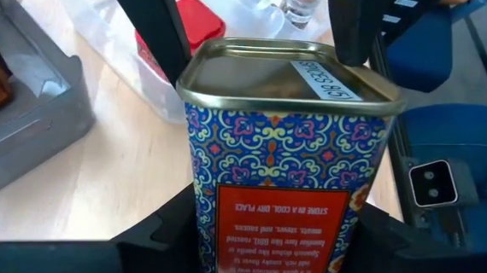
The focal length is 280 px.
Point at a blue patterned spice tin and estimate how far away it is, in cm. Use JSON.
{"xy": [291, 113], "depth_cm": 5.4}
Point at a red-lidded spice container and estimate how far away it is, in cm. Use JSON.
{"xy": [204, 26], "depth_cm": 22.8}
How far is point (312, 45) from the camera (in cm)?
10.2
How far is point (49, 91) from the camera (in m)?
0.268
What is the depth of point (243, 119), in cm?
5.4
